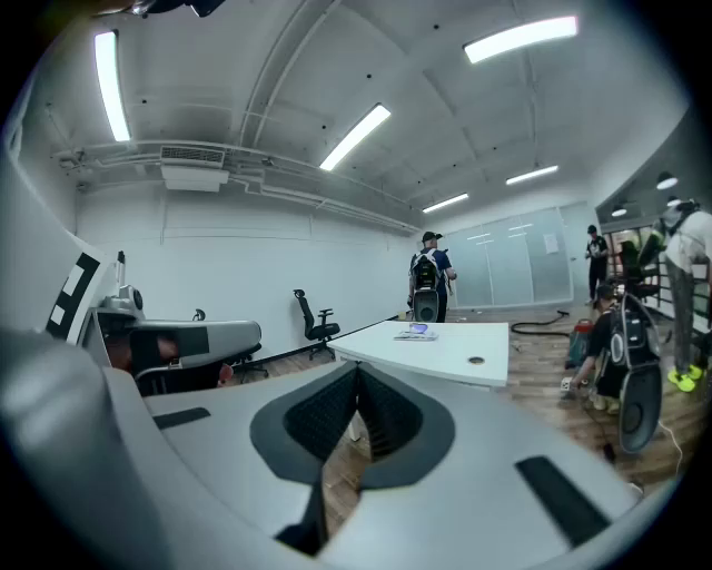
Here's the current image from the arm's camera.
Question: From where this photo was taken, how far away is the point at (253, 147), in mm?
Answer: 1935 millimeters

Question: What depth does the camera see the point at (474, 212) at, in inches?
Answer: 156.0 inches

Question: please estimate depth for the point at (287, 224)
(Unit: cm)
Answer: 296.6 centimeters

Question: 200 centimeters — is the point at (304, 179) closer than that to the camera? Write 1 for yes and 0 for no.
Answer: 0

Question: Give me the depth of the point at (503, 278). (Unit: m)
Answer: 3.545 meters

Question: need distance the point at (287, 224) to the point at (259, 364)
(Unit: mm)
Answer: 2517 millimeters

